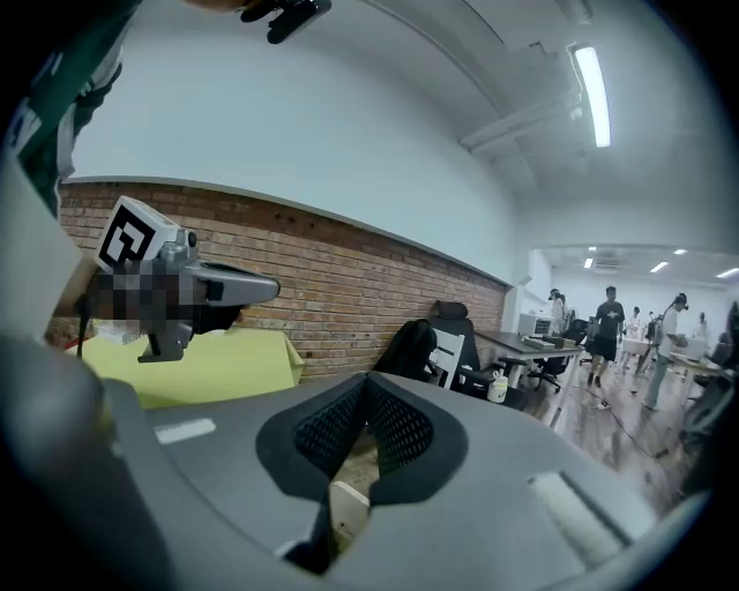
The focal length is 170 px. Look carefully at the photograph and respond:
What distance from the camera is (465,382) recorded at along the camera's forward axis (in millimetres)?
912

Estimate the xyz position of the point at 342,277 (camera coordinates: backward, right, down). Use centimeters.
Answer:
(-105.9, -17.8, -7.1)

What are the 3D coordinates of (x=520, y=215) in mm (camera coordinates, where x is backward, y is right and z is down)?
(-2330, 2566, -1275)

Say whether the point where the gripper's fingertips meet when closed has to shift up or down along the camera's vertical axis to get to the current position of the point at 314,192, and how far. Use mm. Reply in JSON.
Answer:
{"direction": "up", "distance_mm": 549}

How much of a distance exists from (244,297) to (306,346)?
3.031 feet

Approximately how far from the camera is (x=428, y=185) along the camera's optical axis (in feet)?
4.005

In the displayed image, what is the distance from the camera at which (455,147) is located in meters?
1.405

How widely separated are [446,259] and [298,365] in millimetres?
1492

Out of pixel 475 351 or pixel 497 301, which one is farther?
pixel 497 301

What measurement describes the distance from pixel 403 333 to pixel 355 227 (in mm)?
772

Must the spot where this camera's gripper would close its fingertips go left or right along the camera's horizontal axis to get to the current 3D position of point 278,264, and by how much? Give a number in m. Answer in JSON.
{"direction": "left", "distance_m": 0.488}

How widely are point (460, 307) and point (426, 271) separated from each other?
462 mm

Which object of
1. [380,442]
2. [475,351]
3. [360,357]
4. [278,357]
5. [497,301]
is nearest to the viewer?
[380,442]

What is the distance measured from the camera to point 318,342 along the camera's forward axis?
3.297 ft

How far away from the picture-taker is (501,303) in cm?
243.9

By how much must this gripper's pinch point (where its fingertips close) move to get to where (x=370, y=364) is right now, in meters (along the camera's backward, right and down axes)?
(-1.103, -0.002, 0.494)

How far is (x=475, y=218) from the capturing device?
1604mm

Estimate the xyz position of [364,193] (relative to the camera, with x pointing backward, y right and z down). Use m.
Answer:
(-0.945, -0.041, -0.561)

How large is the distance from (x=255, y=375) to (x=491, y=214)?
2.592 m

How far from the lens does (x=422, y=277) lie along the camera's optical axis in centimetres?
141.3

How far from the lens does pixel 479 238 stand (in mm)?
1665

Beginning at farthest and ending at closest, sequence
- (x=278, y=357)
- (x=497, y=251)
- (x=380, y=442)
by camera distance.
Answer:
(x=497, y=251)
(x=278, y=357)
(x=380, y=442)

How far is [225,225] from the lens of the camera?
70.5cm

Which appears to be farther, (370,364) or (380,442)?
(370,364)

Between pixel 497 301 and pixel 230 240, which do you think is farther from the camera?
pixel 497 301

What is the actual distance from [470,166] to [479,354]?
240.7 centimetres

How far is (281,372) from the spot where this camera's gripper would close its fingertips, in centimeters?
52.4
